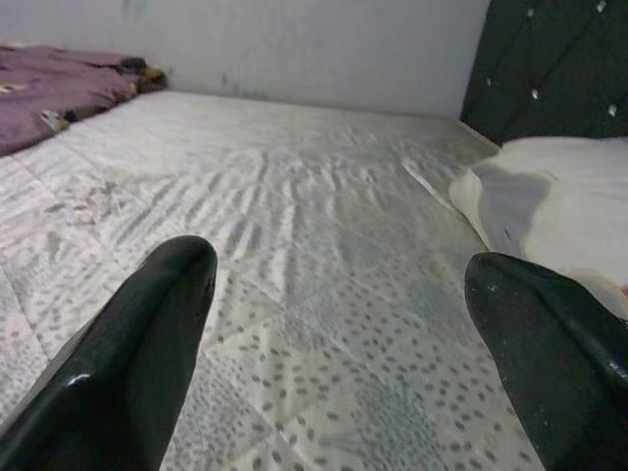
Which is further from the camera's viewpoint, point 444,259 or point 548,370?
point 444,259

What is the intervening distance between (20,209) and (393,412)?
54.3cm

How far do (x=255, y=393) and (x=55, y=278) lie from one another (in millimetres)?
260

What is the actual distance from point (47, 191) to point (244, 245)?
12.99 inches

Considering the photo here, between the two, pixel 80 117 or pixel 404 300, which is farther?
pixel 80 117

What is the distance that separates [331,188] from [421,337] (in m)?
0.388

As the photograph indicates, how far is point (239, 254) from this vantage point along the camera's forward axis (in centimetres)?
49.3

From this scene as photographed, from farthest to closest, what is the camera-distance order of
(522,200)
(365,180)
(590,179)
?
(365,180) > (522,200) > (590,179)

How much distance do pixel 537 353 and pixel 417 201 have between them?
0.669 meters

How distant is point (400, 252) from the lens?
0.544m

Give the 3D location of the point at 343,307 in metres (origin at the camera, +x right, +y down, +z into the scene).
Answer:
(0.029, 0.078, 0.422)

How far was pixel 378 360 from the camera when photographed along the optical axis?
359mm

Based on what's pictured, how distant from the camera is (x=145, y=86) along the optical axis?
1.276 meters

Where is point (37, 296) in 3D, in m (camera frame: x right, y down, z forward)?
(-0.273, 0.061, 0.388)

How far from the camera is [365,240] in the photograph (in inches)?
22.11

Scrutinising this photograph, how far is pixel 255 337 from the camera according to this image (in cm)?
36.9

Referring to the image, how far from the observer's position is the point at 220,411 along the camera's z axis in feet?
0.970

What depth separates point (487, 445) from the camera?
29.4 cm

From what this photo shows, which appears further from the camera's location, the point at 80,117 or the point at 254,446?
the point at 80,117

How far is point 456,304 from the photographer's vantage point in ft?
1.485

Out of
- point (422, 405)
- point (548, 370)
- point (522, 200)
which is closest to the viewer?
point (548, 370)

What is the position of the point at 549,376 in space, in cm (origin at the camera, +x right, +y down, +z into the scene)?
(4.1, 2.5, 7.0)

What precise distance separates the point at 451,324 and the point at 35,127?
0.862m
